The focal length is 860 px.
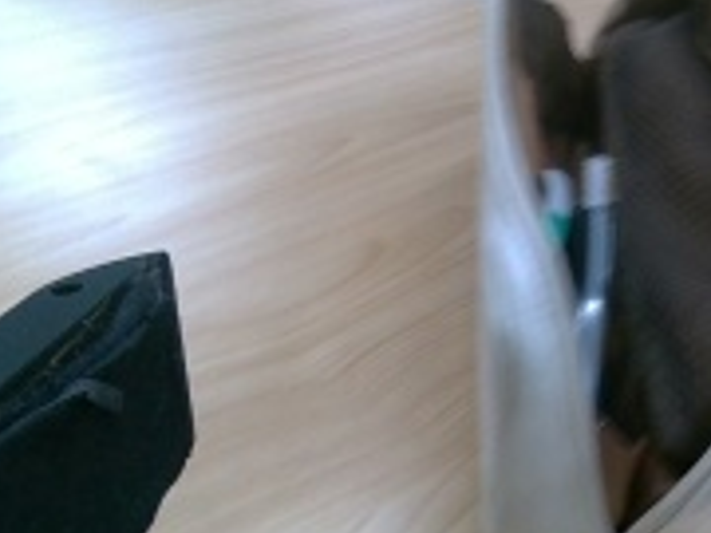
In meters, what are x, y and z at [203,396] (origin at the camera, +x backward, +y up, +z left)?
(-0.280, -0.041, 0.045)

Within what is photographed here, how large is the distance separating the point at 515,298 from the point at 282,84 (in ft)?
0.81

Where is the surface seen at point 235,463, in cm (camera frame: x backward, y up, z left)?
(-26.3, -5.8, 3.4)

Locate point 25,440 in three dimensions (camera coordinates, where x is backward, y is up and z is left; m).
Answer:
(-0.068, -0.013, 0.023)

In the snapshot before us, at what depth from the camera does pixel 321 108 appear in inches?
15.43

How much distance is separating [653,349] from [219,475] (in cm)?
13.0

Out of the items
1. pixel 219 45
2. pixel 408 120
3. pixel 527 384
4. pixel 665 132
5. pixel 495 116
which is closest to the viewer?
pixel 527 384

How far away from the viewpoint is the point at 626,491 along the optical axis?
21.1 centimetres

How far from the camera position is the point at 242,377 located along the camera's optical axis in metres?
0.29

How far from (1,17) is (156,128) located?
0.11 metres

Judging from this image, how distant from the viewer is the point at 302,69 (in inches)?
16.26

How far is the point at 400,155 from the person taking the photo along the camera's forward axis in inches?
14.56

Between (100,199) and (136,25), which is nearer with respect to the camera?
(100,199)

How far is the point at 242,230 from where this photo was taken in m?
0.33

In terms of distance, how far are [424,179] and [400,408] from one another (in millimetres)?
116

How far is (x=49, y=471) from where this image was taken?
71mm

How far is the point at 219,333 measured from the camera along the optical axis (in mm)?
298

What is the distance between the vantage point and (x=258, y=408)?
10.91 inches

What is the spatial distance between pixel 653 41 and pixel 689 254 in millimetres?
98

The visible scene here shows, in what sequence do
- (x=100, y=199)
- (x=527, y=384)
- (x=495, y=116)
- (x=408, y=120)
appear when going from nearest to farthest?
1. (x=527, y=384)
2. (x=495, y=116)
3. (x=100, y=199)
4. (x=408, y=120)

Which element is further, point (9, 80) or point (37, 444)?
point (9, 80)

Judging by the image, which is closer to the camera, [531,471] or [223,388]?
[531,471]

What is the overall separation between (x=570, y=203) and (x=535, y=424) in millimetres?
137
